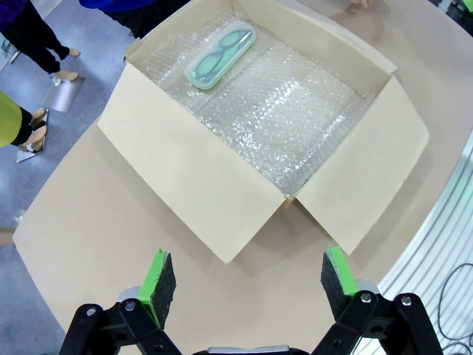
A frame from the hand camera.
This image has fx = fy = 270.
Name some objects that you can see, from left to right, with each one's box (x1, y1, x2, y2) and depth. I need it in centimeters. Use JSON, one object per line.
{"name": "open cardboard box", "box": [98, 0, 429, 263], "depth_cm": 35.0}
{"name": "clear bubble wrap", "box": [138, 13, 375, 197], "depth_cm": 44.0}
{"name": "green glasses case", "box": [185, 21, 256, 89], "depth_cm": 45.4}

